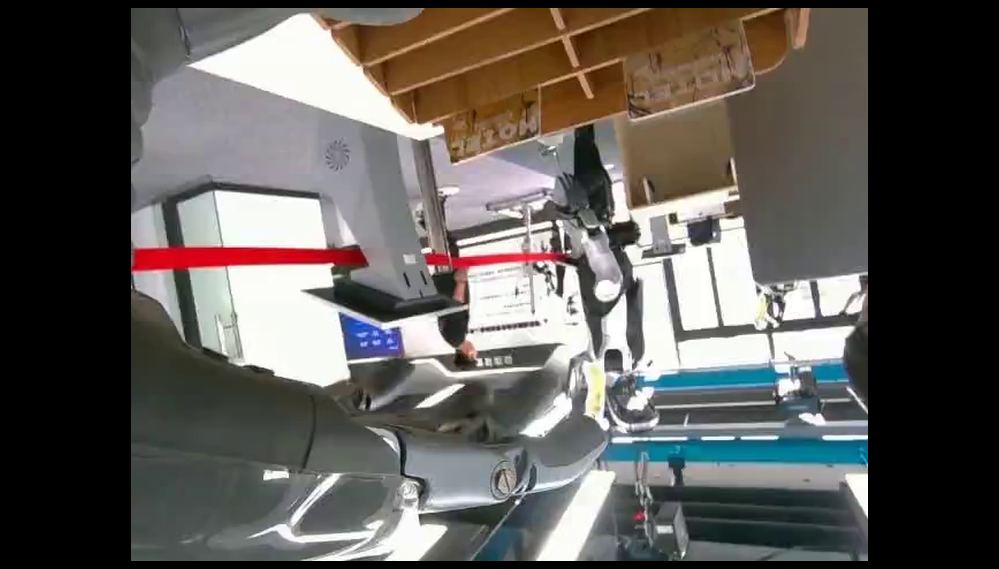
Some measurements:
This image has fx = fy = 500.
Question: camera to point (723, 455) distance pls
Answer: 4.30 m

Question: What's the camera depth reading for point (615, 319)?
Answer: 1.94 m

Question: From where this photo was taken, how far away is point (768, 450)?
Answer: 4.16 m

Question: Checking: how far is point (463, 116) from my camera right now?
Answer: 0.29 m

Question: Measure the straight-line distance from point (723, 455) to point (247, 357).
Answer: 3.84 m

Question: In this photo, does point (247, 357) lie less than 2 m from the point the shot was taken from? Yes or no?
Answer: no

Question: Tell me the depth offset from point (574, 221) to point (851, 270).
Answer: -1.67 m

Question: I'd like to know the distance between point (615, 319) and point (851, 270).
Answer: 1.66 m

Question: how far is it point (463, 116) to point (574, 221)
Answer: 1.73 m

